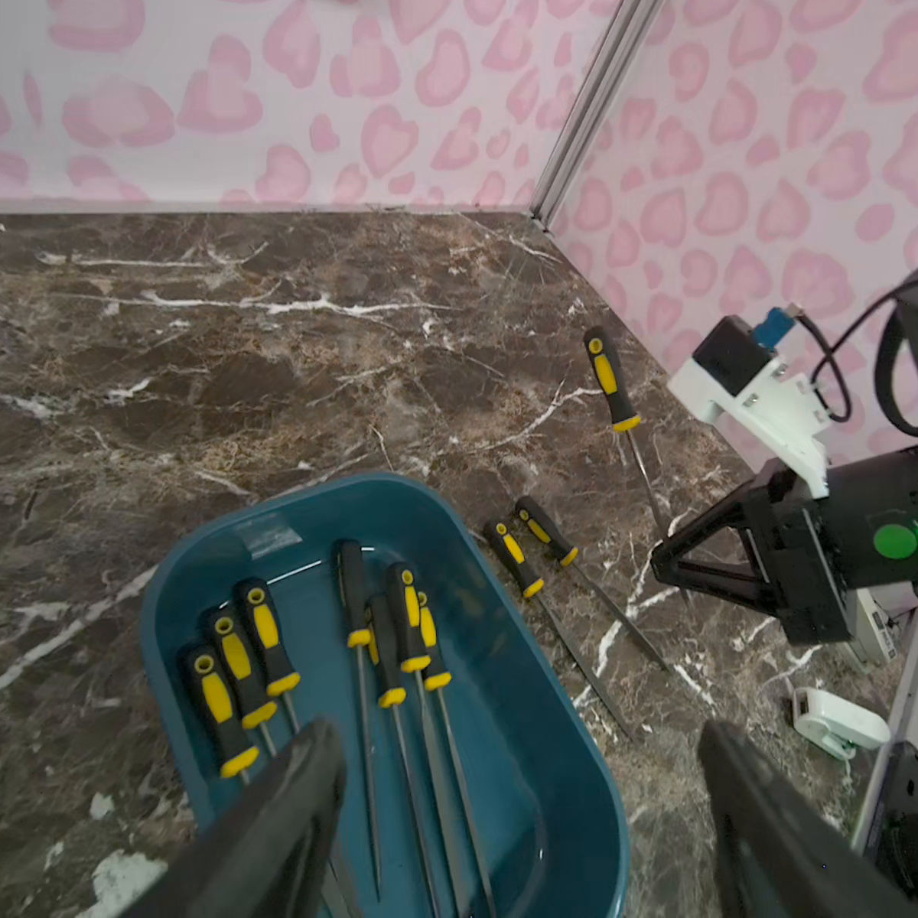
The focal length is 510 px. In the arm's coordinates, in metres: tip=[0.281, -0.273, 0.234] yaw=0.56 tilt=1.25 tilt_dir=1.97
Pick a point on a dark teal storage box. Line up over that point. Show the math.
Dark teal storage box: pixel (543, 792)
Where the gripper would land: (307, 876)
Gap right in the image ≈ 0.119 m
Gap up in the image ≈ 0.040 m
Image right, in the arm's axes = (cos(yaw), sin(yaw)) = (cos(0.56), sin(0.56)) = (0.847, 0.531)
Image up, in the arm's axes = (-sin(yaw), cos(yaw)) = (-0.531, 0.847)
Move = gap right × image right + gap up × image up = 0.119 × (0.847, 0.531) + 0.040 × (-0.531, 0.847) = (0.080, 0.097) m
Goal = tip + move = (0.281, -0.273) + (0.080, 0.097) = (0.361, -0.176) m
Length of the move = √(0.080² + 0.097²) = 0.126 m
Lined up already (within 0.02 m)? 0.126 ≥ 0.02, so no
